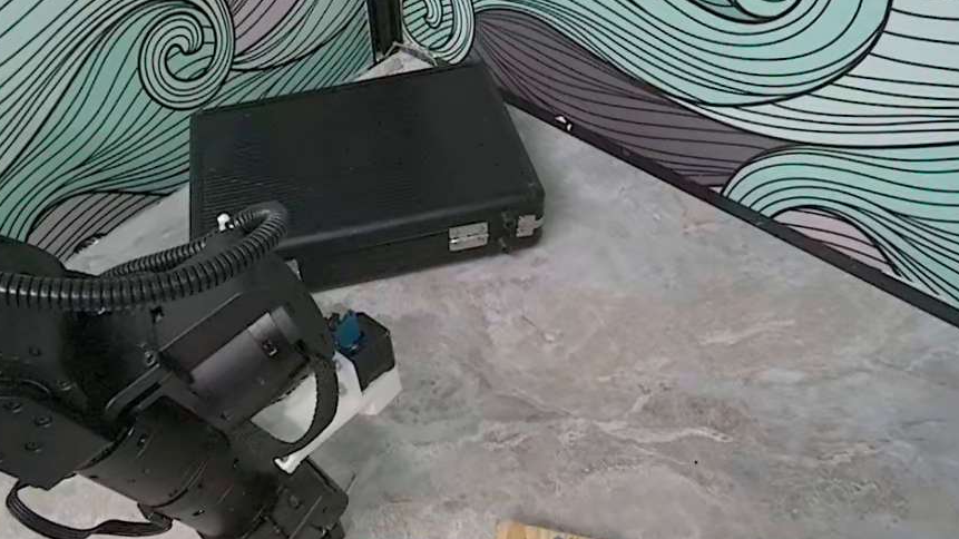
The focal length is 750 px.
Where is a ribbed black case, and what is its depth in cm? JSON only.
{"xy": [394, 166], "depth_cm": 67.3}
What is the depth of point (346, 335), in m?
0.447
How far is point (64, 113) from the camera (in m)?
0.701
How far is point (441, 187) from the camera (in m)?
0.650
